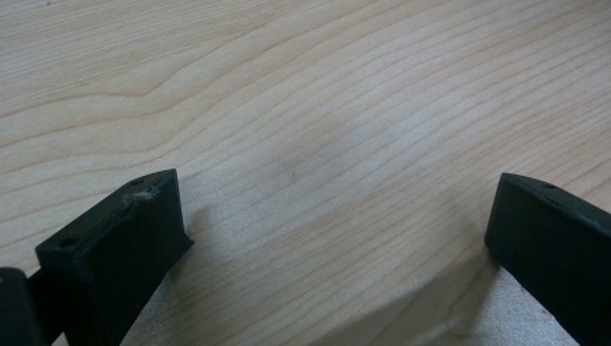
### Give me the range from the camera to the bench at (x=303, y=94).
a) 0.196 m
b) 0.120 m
b) 0.120 m

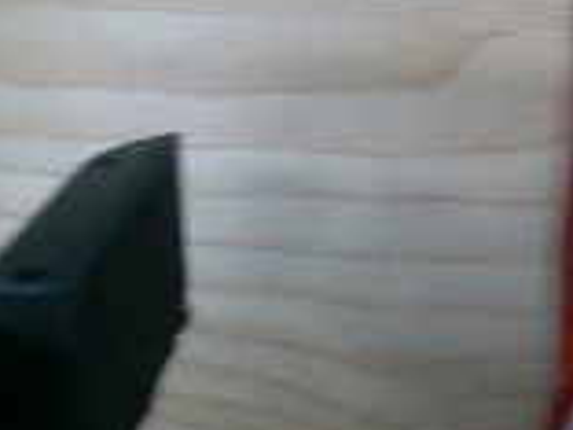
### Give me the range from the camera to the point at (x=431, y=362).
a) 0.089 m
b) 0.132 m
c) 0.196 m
b) 0.132 m

